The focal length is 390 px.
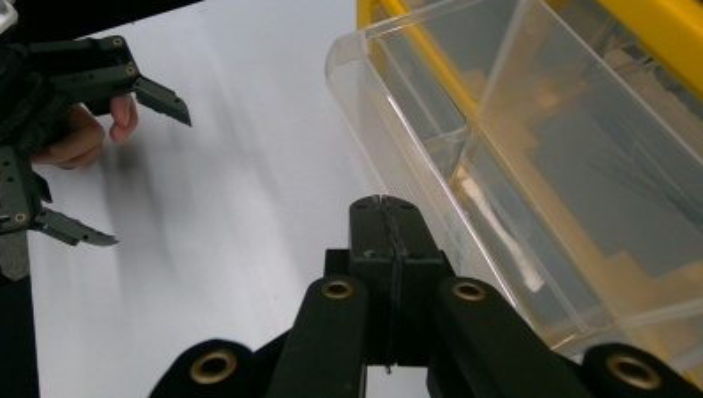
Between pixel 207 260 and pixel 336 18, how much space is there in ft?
0.959

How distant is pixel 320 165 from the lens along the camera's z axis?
340mm

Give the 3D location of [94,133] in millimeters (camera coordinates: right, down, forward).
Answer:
(-197, -50, 287)

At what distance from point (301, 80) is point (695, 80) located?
32.6 centimetres

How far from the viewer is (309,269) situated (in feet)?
0.975

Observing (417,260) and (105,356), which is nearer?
(417,260)

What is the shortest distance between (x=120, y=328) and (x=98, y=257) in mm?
64

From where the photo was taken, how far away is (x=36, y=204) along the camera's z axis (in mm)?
219

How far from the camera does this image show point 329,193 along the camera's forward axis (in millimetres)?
327

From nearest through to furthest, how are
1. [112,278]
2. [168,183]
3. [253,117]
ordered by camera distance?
[112,278], [168,183], [253,117]

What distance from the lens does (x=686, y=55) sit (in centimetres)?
10.5

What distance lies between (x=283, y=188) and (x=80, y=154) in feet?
0.512

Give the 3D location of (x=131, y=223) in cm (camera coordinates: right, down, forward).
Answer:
(-18.6, 2.1, 31.9)

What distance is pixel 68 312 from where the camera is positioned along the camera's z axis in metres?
0.287

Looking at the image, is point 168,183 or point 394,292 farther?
point 168,183

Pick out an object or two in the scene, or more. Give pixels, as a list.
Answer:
- clear drawer [500,163]

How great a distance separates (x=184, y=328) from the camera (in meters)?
0.280

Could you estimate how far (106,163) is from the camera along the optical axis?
34.5cm
